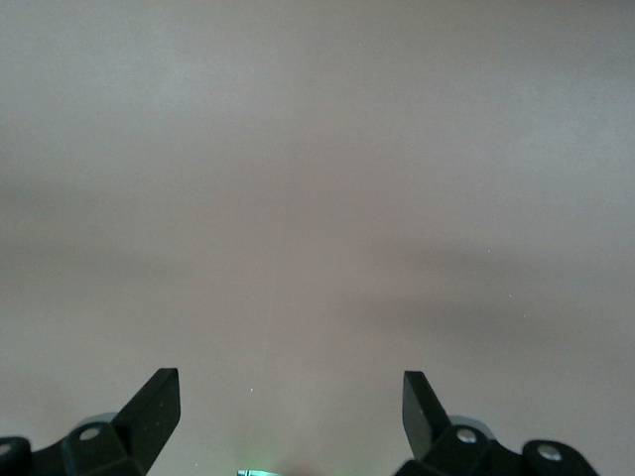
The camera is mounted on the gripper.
Tell me the distance from the camera to the spot at pixel 266,92. Give it in centimeters. Roughly is fine. Digits only.
=> 51
What's the depth of the spot at pixel 58,378 in this frame? Give it in centimeters. Roughly is fine. Digits only.
=> 62
How far away from the viewer does the spot at pixel 264,201 sit? Give it in centimeters. Roughly is fine. Digits only.
=> 55
Depth order question: does the spot at pixel 544,446 come after the spot at pixel 513,328 going away from the camera?
=> no
From the spot at pixel 264,201, how far is the spot at pixel 266,92? Give it in centimeters. Roughly is fine. Digits only.
=> 15
What's the range from the camera to the spot at pixel 494,354? Give it in centimeters. Roughly is fine. Digits only.
=> 60
